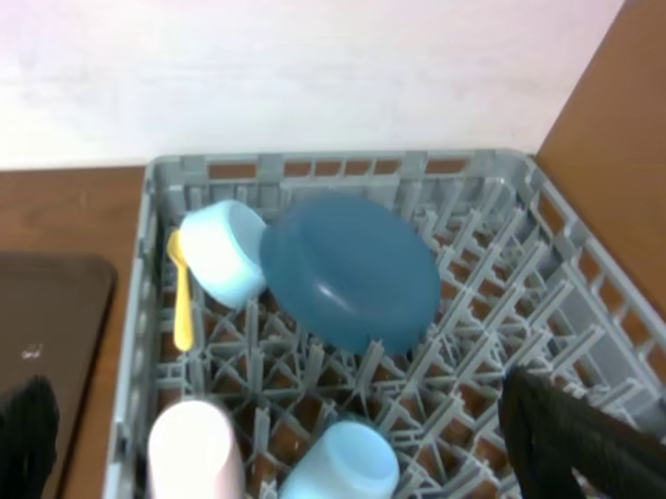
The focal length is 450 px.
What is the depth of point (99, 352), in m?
0.477
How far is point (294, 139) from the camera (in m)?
0.689
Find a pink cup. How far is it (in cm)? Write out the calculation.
Position in the image: (194, 459)
Edge pixels: (149, 449), (237, 449)
Span in the image = 237 − 149 = 88 px
True span ≈ 6.0 cm
Depth = focal length × true span ÷ span in the image = 450 × 6.0 ÷ 88 = 30.7 cm
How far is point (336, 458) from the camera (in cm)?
31.3
